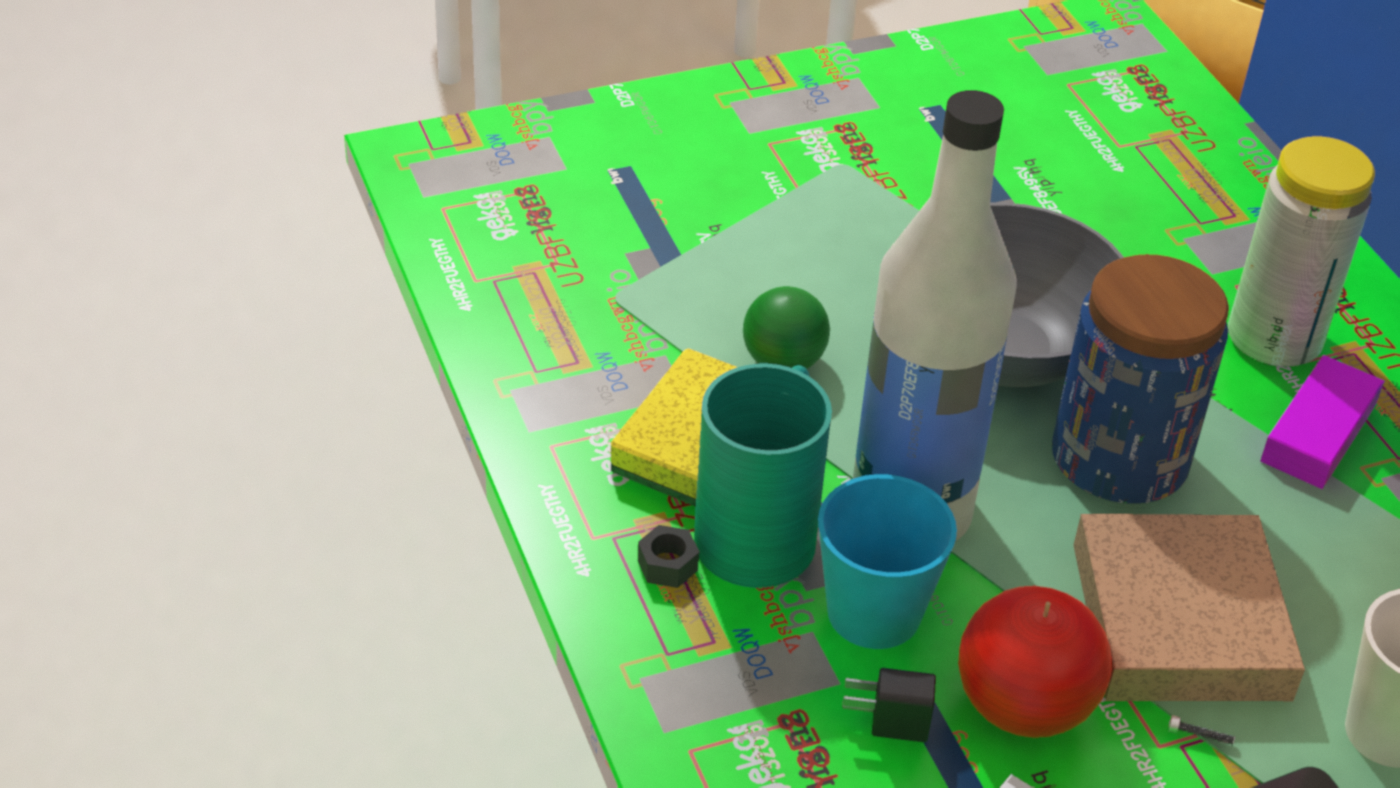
> Ignore everything else; how wide is the jar @ (x=1140, y=378) in feet? Use a full sentence.
The physical width of the jar @ (x=1140, y=378) comes out to 0.3 ft.
> What's your best estimate of how long the jar @ (x=1140, y=378) is in feet? Use a full sentence.
End to end, the jar @ (x=1140, y=378) spans about 0.5 ft.
